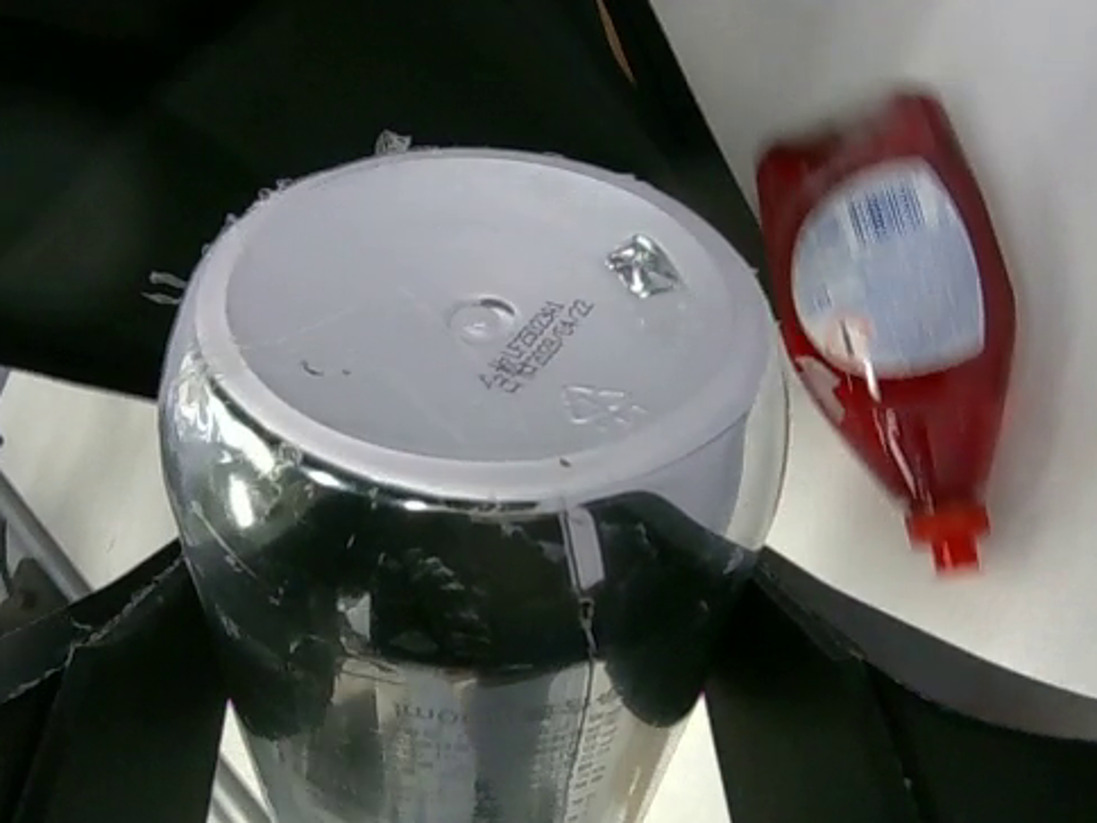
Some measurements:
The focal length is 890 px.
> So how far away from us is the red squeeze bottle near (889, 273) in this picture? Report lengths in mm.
It's about 368 mm away.
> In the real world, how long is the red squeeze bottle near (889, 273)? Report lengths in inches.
About 7.7 in, I think.
